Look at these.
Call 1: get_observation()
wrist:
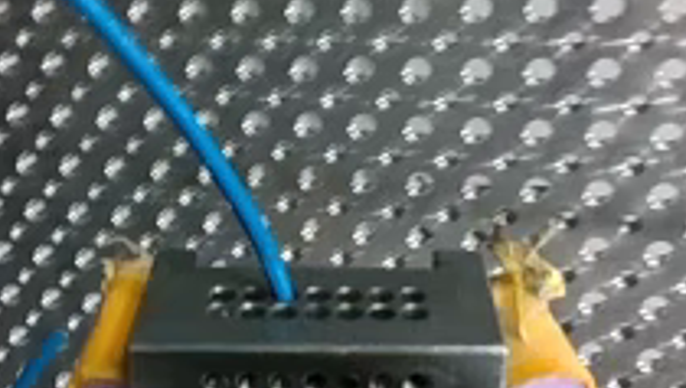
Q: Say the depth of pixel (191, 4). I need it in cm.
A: That's 37.2 cm.
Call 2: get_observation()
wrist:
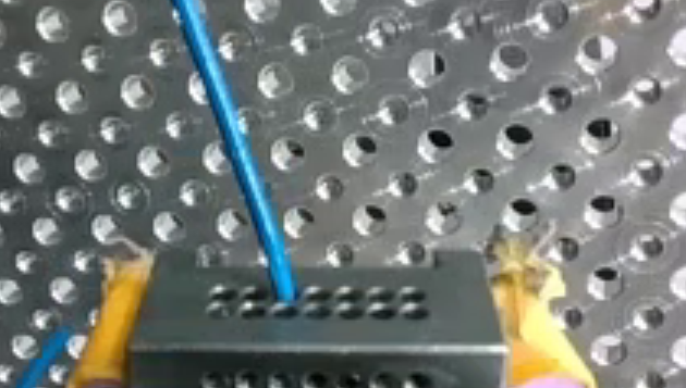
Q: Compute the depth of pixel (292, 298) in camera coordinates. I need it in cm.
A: Its depth is about 11.4 cm.
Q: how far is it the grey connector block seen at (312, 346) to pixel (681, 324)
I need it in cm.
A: Best guess: 20.1 cm.
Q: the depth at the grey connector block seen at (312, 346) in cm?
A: Somewhere near 10.6 cm.
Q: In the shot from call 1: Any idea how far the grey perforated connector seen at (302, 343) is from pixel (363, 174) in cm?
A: Just about 26.8 cm.
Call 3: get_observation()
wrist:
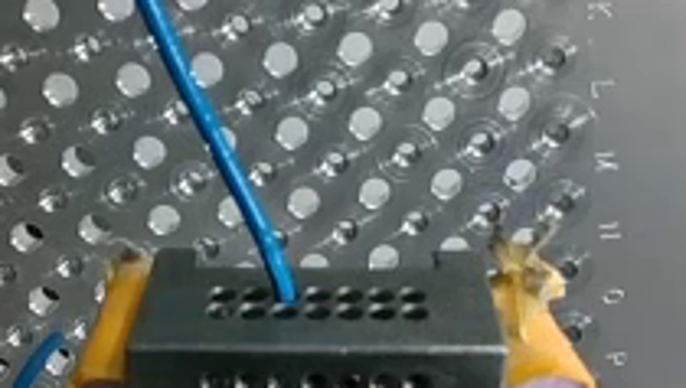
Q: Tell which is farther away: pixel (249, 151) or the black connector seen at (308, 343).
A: Pixel (249, 151) is the farther one.
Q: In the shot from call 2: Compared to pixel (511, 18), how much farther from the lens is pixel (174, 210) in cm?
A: It's 4.6 cm farther away.
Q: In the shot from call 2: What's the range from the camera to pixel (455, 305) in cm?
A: Its depth is about 11.3 cm.
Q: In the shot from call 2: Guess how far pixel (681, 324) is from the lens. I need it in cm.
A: About 28.0 cm from the camera.
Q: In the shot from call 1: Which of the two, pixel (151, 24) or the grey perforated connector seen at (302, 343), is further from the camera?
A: pixel (151, 24)
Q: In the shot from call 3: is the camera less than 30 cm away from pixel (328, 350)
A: yes
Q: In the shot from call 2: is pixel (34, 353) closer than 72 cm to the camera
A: yes
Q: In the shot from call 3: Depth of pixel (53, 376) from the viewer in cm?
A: Approximately 32.0 cm.
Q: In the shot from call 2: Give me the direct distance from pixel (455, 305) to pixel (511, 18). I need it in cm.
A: About 16.2 cm apart.
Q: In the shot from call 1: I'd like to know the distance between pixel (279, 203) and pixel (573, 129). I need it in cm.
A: About 11.7 cm, straight-line.
